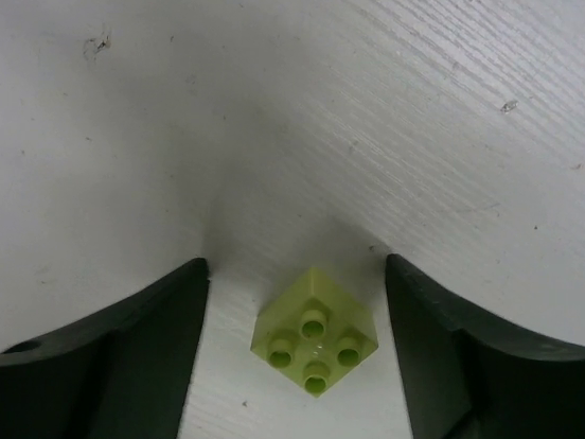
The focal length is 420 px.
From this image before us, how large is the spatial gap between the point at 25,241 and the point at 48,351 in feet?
0.321

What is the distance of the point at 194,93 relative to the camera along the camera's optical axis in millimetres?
130

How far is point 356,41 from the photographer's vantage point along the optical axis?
0.122m

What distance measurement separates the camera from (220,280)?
0.155 meters

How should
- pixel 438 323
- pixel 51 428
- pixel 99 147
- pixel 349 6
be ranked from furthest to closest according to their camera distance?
pixel 99 147
pixel 349 6
pixel 438 323
pixel 51 428

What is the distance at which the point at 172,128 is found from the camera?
135mm

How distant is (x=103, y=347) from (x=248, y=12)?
3.78 inches

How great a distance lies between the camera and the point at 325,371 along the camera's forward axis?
0.466 feet

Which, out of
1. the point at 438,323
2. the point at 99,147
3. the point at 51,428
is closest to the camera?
the point at 51,428

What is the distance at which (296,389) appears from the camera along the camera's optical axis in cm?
17.3

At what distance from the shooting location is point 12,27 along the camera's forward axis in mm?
126

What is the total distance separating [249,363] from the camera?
0.169 metres

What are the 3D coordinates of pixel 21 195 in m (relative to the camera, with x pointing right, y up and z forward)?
(-0.093, 0.008, 0.147)

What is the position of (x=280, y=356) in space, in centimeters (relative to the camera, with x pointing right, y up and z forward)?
(-0.4, -4.6, 14.3)

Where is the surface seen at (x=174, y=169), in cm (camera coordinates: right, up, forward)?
(-3.9, 1.7, 14.0)

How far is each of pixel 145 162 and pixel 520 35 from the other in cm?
12.3

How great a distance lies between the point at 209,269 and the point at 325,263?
0.042m

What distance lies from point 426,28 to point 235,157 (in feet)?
0.230

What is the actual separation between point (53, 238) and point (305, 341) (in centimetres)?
9.7

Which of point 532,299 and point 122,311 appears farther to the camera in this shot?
point 532,299

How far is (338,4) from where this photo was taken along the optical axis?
0.118 m

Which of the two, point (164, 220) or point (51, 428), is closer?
point (51, 428)

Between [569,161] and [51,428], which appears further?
[569,161]
